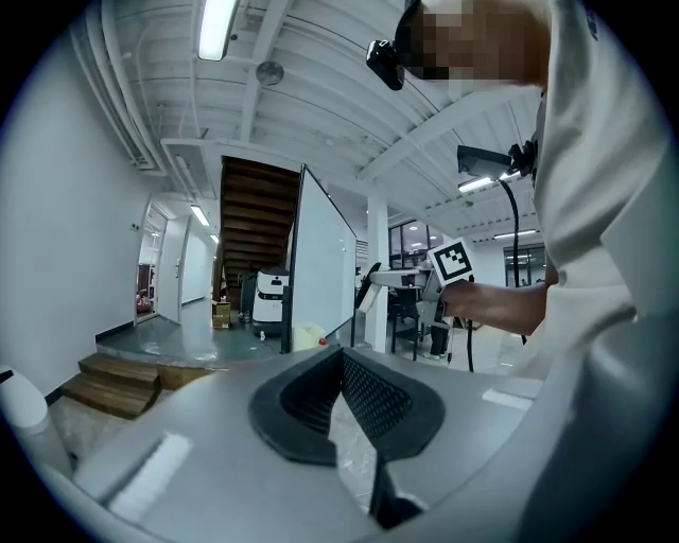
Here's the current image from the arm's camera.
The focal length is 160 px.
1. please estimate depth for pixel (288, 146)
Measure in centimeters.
About 175.9 centimeters
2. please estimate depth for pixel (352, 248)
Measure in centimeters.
About 164.3 centimeters
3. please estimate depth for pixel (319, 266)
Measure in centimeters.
About 87.4 centimeters
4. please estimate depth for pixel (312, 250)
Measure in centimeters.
About 78.9 centimeters
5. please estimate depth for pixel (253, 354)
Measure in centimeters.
About 163.2 centimeters
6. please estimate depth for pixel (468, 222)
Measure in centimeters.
About 352.3 centimeters
